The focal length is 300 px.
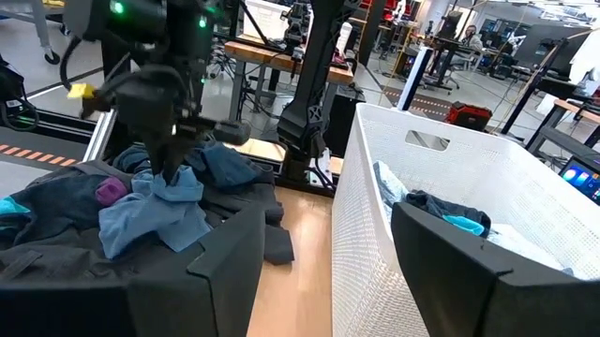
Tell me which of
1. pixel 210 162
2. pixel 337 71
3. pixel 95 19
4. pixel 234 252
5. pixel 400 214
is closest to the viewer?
pixel 234 252

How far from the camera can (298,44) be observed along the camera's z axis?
192.6 cm

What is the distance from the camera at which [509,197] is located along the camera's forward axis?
515 mm

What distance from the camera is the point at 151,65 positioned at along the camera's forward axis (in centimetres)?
31.0

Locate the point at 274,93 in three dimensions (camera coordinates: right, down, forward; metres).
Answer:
(-0.234, -0.730, 2.968)

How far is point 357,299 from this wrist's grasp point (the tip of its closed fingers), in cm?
22.8

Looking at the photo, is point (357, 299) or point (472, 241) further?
point (357, 299)

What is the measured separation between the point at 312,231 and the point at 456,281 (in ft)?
1.608

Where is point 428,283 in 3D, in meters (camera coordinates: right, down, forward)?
(0.035, 0.031, 0.080)

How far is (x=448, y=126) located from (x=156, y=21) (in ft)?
1.583

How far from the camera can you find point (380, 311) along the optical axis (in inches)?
10.52

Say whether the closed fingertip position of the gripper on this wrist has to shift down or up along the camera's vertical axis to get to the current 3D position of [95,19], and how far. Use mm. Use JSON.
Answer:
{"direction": "up", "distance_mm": 144}

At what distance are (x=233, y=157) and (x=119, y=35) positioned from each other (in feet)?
0.886

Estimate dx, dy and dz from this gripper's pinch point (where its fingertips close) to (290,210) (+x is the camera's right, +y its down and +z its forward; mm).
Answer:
(-26, 64, 480)

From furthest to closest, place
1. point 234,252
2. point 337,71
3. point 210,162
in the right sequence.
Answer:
point 337,71
point 210,162
point 234,252

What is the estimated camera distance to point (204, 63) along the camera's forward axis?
1.114ft

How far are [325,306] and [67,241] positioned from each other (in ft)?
1.165

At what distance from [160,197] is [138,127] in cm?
13.0

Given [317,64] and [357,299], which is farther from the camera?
[317,64]

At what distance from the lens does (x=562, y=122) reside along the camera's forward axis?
3.352m

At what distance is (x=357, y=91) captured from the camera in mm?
2539

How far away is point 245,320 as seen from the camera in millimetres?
84

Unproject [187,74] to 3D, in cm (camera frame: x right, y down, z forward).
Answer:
(-11.7, -9.8, 31.8)

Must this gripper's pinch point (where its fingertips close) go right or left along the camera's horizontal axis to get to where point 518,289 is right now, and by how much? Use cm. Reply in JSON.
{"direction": "right", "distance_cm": 2.8}

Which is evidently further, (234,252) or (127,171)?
(127,171)

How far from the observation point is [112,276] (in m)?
0.371

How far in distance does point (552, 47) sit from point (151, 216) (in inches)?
179.49
